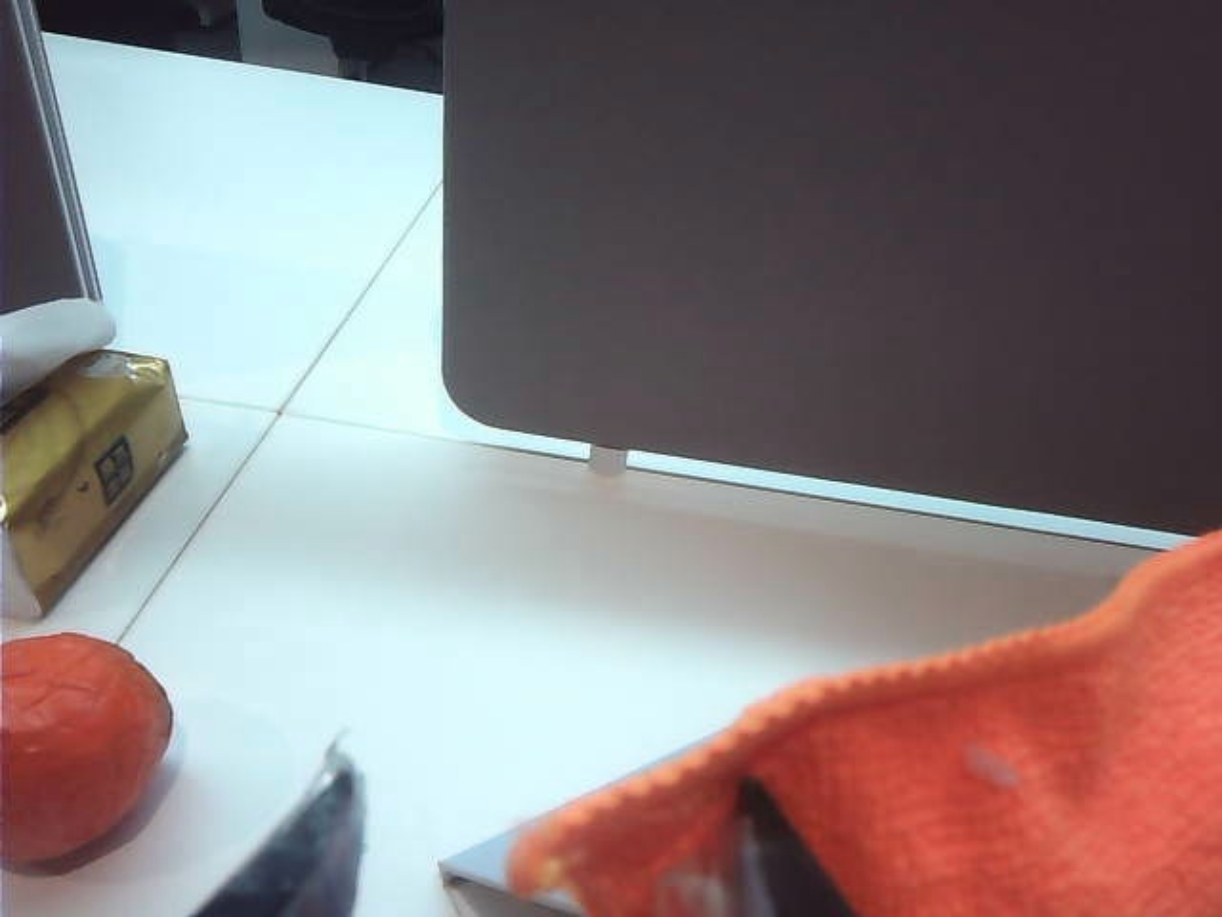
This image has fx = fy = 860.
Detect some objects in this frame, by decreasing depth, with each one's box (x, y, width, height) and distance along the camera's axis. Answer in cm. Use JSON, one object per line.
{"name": "dark gray partition panel", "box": [0, 0, 99, 313], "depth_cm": 46.7}
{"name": "dark gray partition panel", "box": [445, 0, 777, 533], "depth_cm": 42.5}
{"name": "gold tissue pack", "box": [0, 352, 187, 267], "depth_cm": 39.6}
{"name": "red fruit", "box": [0, 634, 172, 230], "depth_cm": 27.7}

